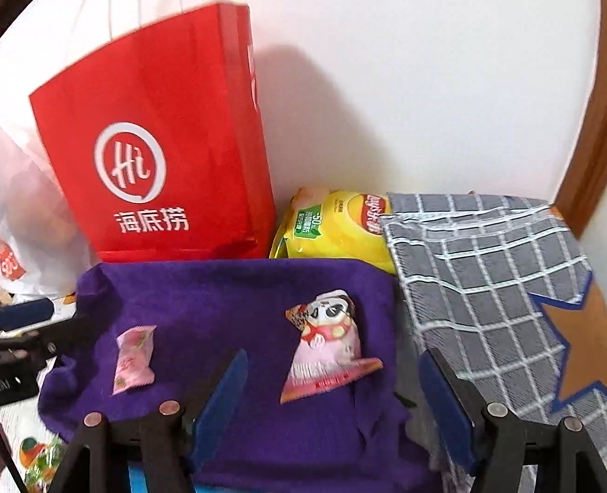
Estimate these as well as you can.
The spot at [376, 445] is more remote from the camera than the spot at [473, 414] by ninety-five millimetres.
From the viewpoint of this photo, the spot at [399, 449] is one hundred forty-seven millimetres away.
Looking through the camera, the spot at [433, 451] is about one hundred fifty-four millimetres away.
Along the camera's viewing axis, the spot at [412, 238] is two hundred fifty-four millimetres out.
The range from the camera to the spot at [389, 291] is two hundred fifty-four millimetres.
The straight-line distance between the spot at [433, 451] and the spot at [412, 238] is one hundred eighty-seven millimetres.
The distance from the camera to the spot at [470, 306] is two hundred twenty-nine millimetres.
